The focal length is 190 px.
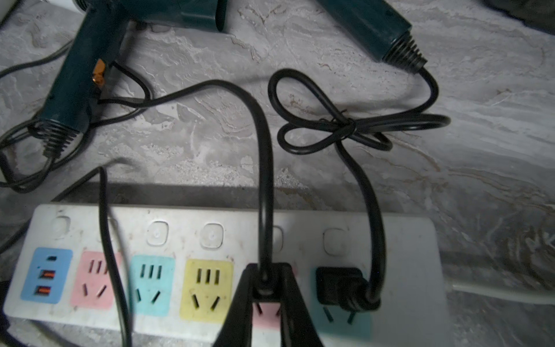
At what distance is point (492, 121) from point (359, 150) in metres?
0.113

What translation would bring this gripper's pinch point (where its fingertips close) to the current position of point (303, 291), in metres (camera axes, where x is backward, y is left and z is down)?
(-0.019, -0.015, 0.015)

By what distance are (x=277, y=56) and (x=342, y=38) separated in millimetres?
70

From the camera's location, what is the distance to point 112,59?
20.5cm

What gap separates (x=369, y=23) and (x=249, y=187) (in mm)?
172

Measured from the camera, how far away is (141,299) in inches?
5.14

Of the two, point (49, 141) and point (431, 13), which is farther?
point (431, 13)

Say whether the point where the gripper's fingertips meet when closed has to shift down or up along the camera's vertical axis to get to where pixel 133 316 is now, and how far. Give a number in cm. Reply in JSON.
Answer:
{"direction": "down", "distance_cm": 3.9}

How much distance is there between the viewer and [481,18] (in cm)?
19.0

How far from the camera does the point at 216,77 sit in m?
0.208

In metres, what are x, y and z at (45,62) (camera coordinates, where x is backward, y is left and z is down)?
(-0.243, 0.280, -0.125)

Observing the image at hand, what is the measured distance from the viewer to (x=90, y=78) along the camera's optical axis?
18.7 cm

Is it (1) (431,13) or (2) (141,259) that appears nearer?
(2) (141,259)

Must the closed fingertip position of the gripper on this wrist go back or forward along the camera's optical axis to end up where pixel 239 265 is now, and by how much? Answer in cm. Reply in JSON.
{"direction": "forward", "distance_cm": 3.5}

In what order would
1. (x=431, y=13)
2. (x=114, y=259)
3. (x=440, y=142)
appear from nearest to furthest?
(x=114, y=259), (x=440, y=142), (x=431, y=13)

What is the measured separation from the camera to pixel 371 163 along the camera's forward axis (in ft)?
0.544

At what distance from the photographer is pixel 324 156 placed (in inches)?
6.78

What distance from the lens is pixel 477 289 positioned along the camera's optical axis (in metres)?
0.135

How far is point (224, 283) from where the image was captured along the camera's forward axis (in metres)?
0.127

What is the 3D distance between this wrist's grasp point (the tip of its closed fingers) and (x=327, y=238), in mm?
45

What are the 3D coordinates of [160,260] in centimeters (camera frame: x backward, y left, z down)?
(-13.6, 7.6, 5.9)

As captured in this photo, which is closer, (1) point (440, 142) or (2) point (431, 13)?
(1) point (440, 142)

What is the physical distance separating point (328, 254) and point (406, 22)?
186mm

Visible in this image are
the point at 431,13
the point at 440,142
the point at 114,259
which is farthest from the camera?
the point at 431,13

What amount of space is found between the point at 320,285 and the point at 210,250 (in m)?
0.074

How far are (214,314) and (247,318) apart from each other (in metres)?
0.075

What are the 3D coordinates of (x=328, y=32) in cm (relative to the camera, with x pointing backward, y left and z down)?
(-20.6, -6.4, -13.6)
